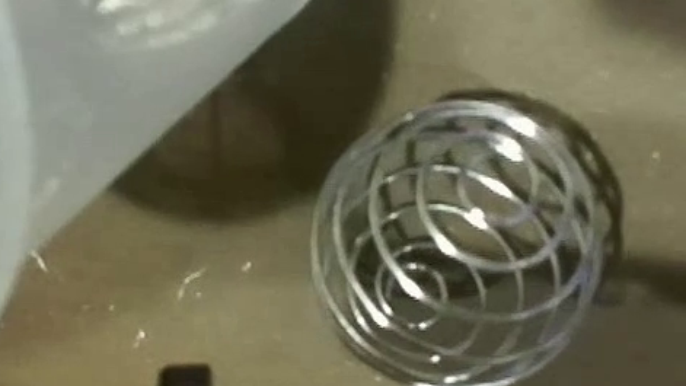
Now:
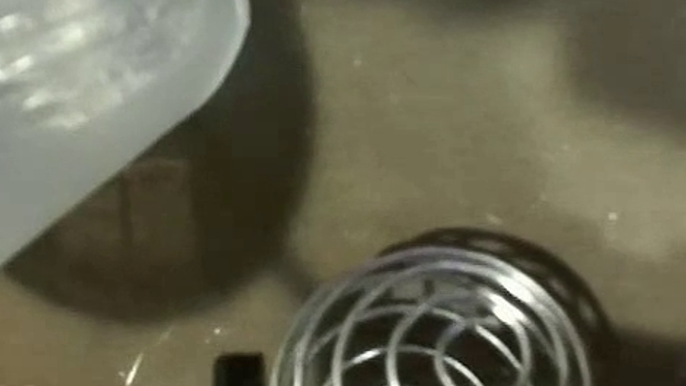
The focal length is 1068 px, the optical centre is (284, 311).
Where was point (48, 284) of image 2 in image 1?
[145, 194]
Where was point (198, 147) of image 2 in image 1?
[284, 70]
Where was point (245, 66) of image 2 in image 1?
out of view
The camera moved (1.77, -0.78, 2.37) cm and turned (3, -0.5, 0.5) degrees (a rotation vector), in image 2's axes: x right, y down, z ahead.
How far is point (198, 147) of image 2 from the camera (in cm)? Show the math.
Same point in image 1: (284, 70)
Lens distortion: small
Corrected for the turn = (284, 70) rotated by (-3, 0.5, -0.5) degrees = (291, 128)
Shift in x = 291 - 198 = 93 px
Pixels from centre = 291 - 284 = 7 px
Depth = (focal length * move right - pixels from centre * move ahead) / shift = (1068 * 1.77 - 7 * 2.37) / 93 = (1890.36 - 16.59) / 93 = 1873.77 / 93 = 20.1 cm
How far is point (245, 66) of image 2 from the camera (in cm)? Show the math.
Same point in image 1: out of view, so can't triangulate
Depth ~ 18.9 cm
